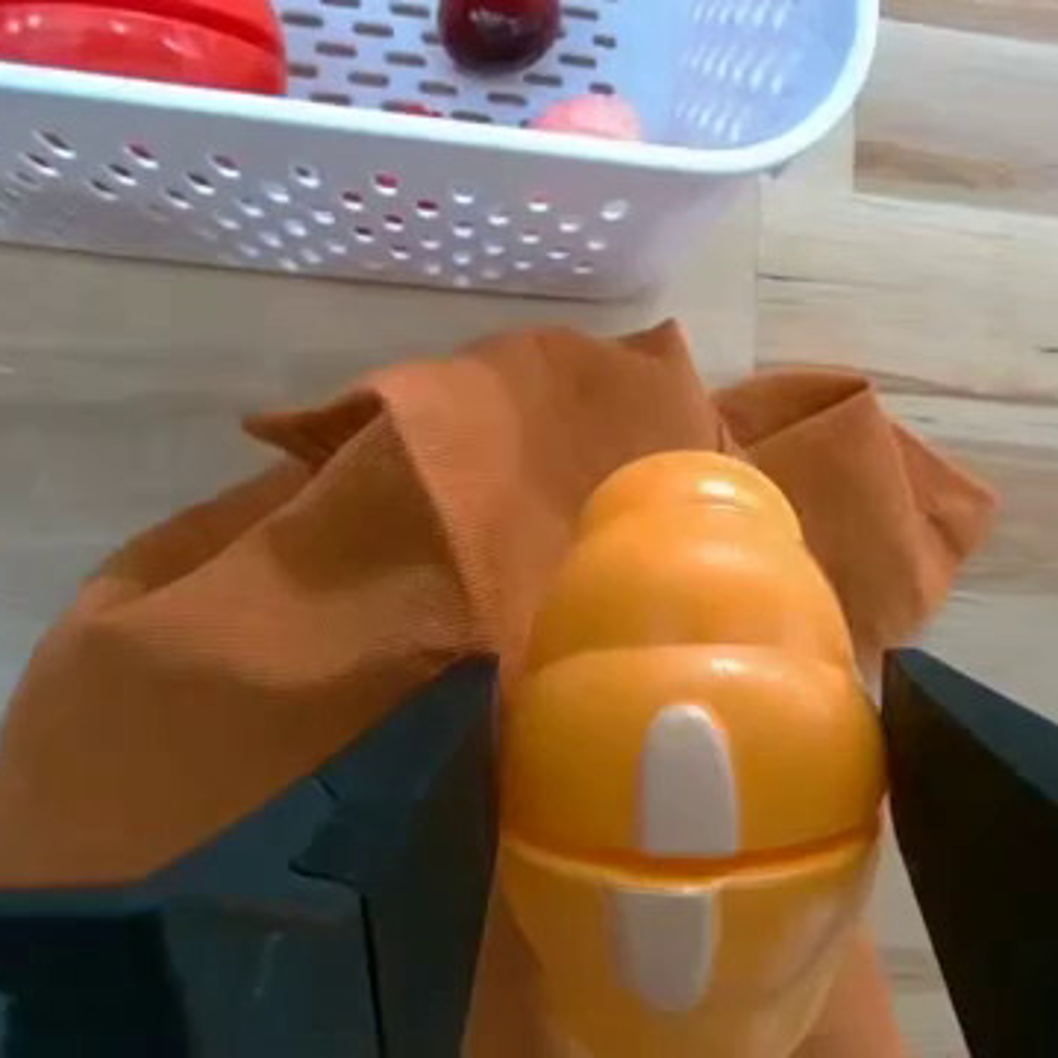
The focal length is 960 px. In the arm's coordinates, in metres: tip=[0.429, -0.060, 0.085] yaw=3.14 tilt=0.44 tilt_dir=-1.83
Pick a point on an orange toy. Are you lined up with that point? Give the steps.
Orange toy: at (689, 721)
Going straight down, the gripper lands at: (706, 691)
Gap right in the picture ≈ -0.006 m
Gap up in the picture ≈ -0.001 m
Picture right, in the arm's axes = (cos(yaw), sin(yaw)) = (cos(3.14), sin(3.14)) = (-1.000, 0.002)
Picture up, in the arm's axes = (-sin(yaw), cos(yaw)) = (-0.002, -1.000)
Move = gap right · picture right + gap up · picture up = -0.006 · (-1.000, 0.002) + (-0.001) · (-0.002, -1.000) = (0.006, 0.001) m
New position = tip + move = (0.429, -0.060) + (0.006, 0.001) = (0.435, -0.059) m
Length of the move = √(0.006² + 0.001²) = 0.006 m
Lined up (within 0.02 m)? 0.006 < 0.02, so yes
